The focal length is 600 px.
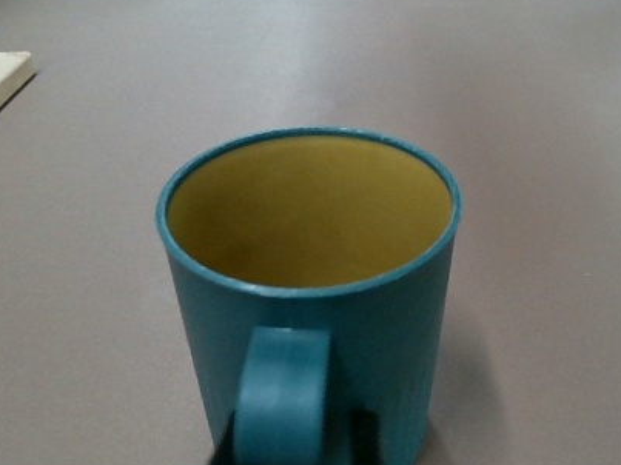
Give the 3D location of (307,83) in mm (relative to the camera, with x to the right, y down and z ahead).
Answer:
(-2, -118, 473)

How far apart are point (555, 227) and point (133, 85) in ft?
1.109

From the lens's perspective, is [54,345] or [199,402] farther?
[54,345]

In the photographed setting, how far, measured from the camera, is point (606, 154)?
0.368m

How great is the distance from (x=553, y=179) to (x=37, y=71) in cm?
41.7

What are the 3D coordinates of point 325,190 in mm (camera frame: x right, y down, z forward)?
(5, -13, 189)

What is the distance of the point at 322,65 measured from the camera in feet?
1.670

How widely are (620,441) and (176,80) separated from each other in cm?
40.3

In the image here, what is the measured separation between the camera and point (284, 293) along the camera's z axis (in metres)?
0.130

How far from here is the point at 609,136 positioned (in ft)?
1.273

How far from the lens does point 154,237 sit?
12.08 inches

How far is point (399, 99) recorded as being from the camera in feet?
1.467

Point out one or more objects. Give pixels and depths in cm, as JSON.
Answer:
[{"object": "cup", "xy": [312, 257], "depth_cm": 20.1}]

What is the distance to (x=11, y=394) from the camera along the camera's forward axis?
22.8cm

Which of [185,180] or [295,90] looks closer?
[185,180]

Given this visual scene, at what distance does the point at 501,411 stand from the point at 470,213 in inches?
5.12

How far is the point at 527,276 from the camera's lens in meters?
0.275

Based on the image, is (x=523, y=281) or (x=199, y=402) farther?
(x=523, y=281)
